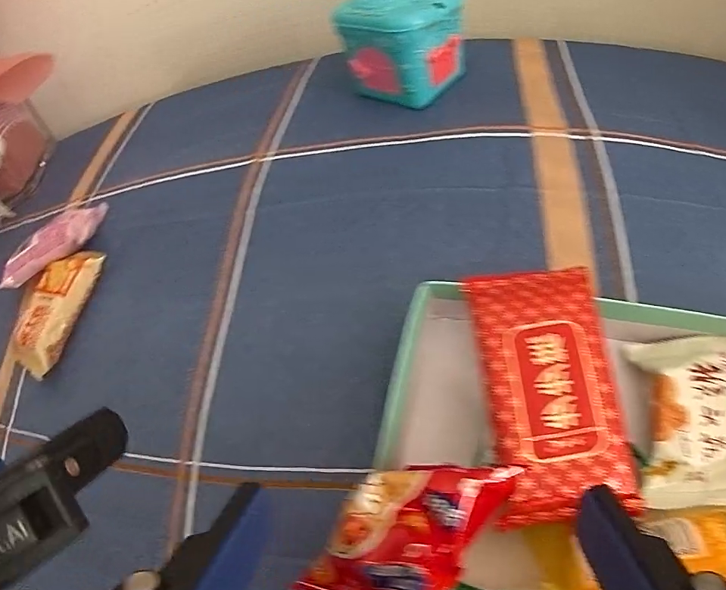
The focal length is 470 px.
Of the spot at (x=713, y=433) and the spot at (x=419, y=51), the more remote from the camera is the spot at (x=419, y=51).
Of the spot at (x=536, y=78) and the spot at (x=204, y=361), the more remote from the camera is the spot at (x=536, y=78).
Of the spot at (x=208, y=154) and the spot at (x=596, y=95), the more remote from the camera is the spot at (x=208, y=154).
